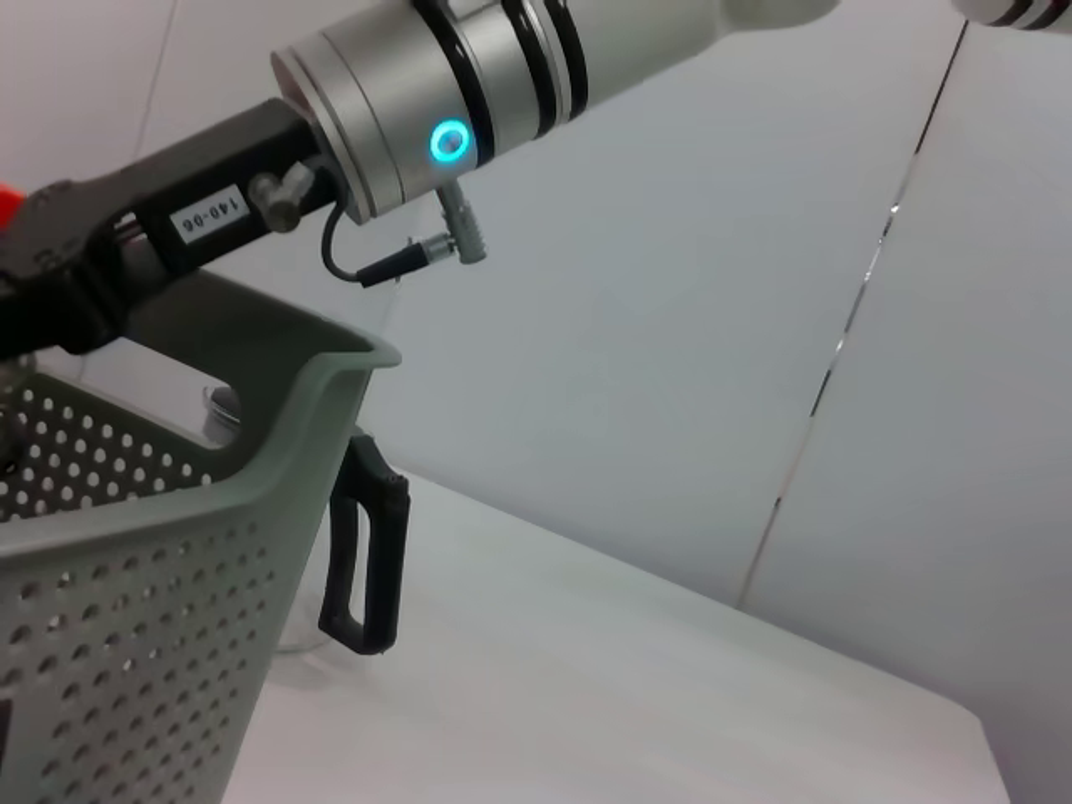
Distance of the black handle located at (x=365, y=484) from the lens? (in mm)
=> I'd say 501 mm.
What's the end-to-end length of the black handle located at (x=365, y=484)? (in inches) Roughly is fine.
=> Estimated 4 in.
